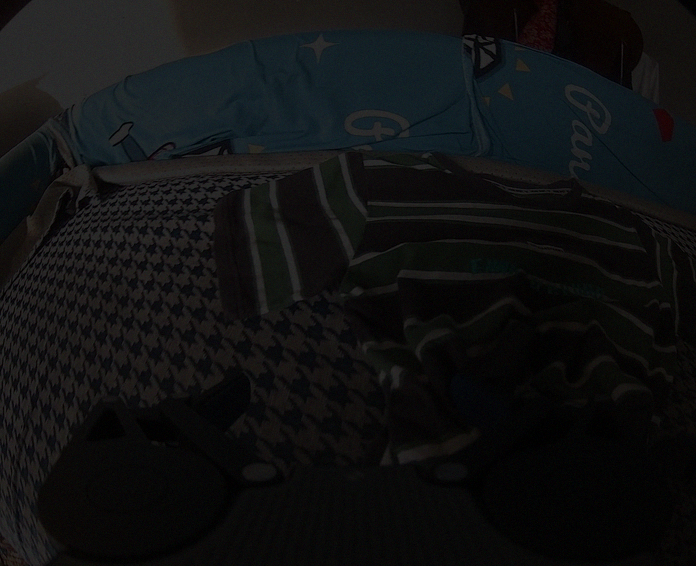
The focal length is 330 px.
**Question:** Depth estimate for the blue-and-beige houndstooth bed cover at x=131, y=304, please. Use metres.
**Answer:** 0.249 m

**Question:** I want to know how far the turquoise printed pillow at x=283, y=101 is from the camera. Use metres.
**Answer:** 0.349 m

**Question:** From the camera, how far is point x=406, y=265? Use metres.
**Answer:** 0.246 m

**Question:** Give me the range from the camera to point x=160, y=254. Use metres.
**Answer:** 0.286 m

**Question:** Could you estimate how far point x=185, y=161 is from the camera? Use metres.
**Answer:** 0.372 m

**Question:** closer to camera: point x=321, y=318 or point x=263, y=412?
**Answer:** Point x=263, y=412

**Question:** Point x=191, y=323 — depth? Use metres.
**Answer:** 0.234 m

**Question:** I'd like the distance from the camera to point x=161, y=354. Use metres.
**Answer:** 0.216 m

